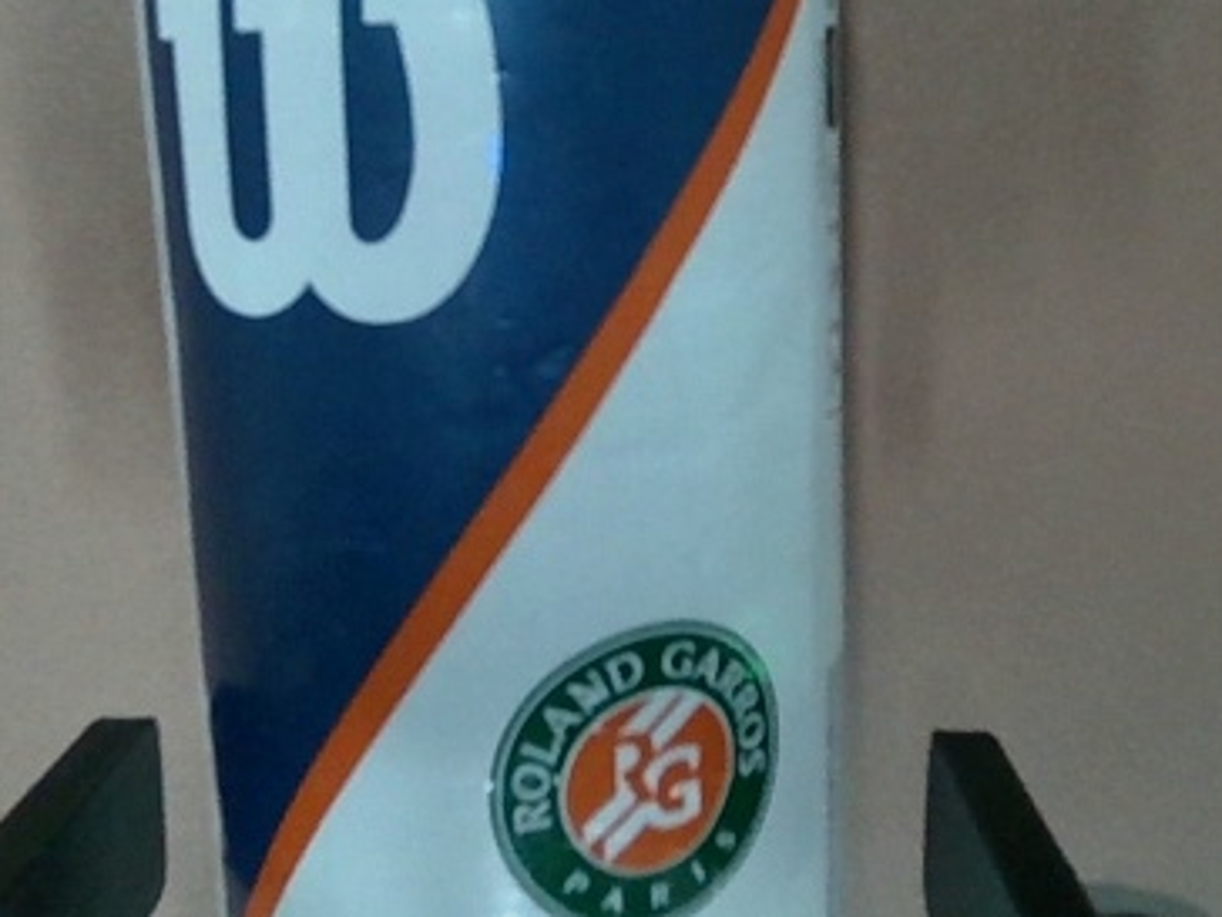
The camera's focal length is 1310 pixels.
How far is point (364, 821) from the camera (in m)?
0.120
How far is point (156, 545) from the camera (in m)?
0.190
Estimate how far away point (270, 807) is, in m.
0.125
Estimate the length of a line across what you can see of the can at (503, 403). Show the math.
Real size ≈ 6.5 cm
Opposite edges: (178, 408), (839, 398)
Apparent size = sqrt((839 - 178)^2 + (408 - 398)^2) = 661 px
